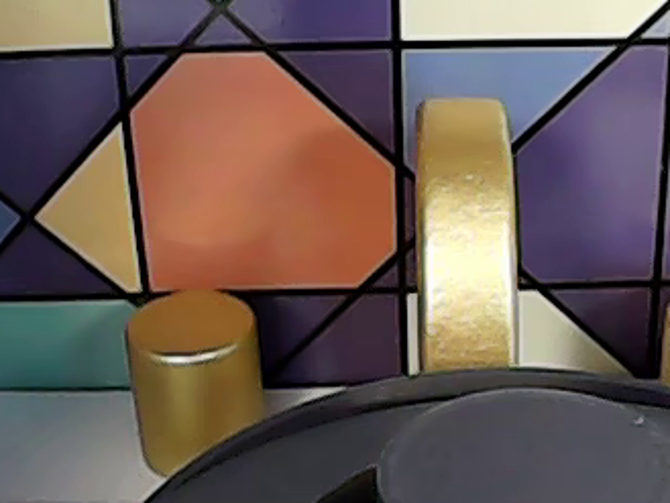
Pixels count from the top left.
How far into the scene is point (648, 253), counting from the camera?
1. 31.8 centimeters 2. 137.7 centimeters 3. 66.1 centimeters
1
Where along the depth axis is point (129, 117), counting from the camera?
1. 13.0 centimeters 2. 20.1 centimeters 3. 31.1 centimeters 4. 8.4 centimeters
3
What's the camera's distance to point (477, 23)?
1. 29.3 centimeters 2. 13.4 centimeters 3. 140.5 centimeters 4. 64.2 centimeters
1
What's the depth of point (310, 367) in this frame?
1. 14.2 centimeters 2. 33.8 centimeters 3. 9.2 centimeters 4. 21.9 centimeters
2
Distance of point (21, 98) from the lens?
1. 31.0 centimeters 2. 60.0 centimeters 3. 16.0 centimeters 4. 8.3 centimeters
1
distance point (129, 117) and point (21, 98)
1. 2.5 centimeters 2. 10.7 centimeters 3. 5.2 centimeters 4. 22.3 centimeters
1
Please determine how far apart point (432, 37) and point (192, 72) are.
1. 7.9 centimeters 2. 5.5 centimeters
2
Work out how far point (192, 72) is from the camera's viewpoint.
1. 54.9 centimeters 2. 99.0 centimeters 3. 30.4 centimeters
3
